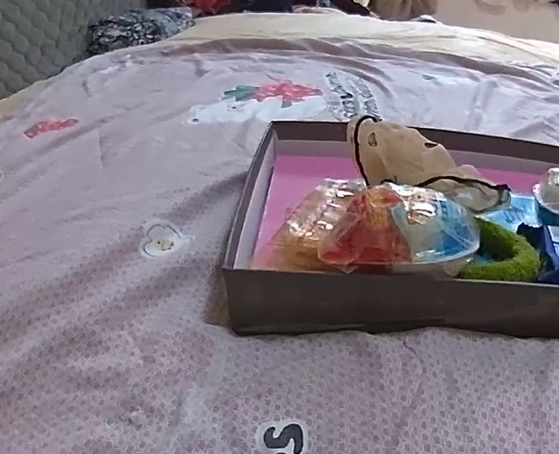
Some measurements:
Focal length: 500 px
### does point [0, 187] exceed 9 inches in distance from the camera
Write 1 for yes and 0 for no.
1

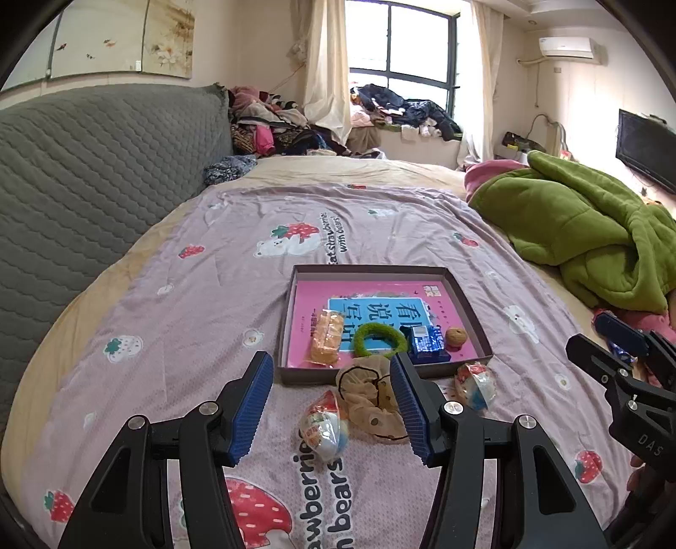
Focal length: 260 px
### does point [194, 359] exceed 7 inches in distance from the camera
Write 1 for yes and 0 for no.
1

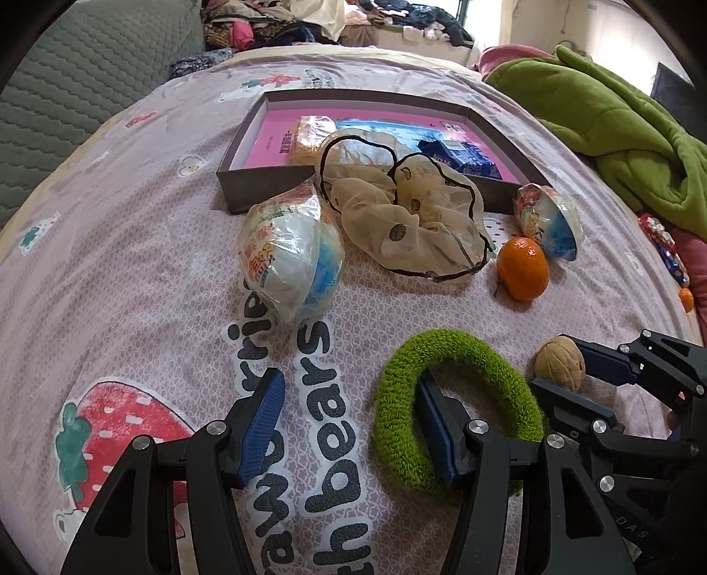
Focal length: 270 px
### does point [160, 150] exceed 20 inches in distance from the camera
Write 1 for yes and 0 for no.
0

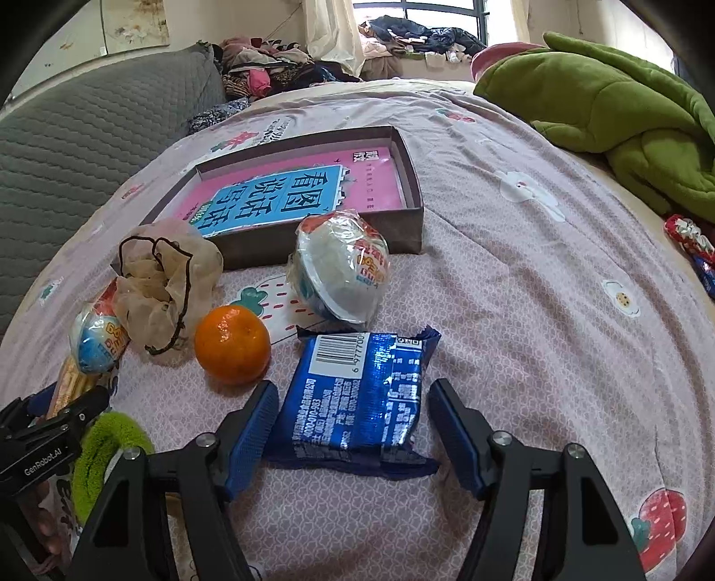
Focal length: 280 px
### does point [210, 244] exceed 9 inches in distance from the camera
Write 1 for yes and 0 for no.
0

